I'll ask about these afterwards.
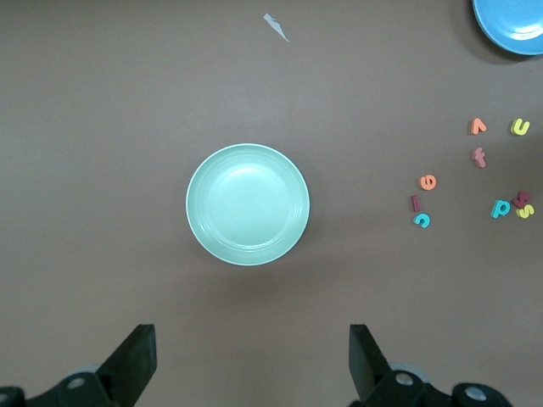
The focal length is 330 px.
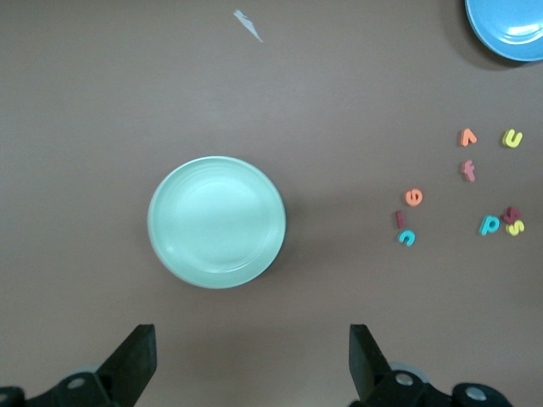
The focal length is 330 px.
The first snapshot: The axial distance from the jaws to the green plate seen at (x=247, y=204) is 0.389m.
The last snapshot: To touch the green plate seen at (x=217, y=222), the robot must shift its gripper 0.076m left, 0.009m up and 0.340m forward.
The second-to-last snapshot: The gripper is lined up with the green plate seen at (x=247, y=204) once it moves 0.034m left and 0.032m up.
